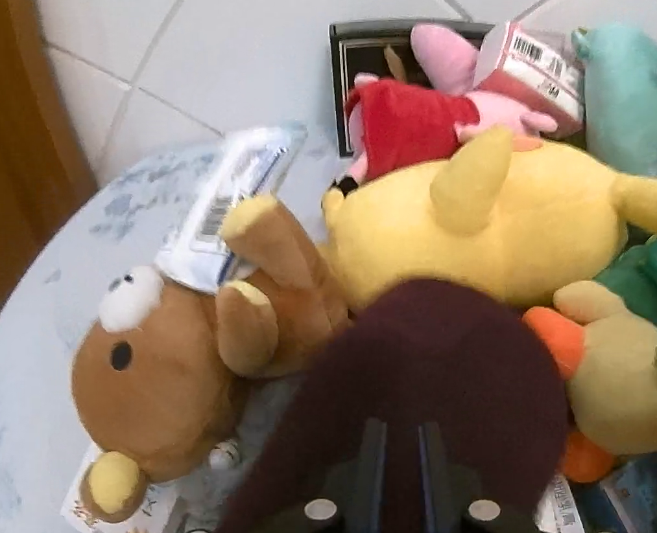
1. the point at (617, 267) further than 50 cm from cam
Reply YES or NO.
NO
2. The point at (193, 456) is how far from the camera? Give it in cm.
17.3 cm
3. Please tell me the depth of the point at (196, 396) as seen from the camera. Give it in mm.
169 mm
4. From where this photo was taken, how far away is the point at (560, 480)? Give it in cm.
17.8 cm
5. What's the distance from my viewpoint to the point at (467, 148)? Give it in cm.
21.0 cm
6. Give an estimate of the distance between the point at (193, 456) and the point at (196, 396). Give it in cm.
3.4 cm
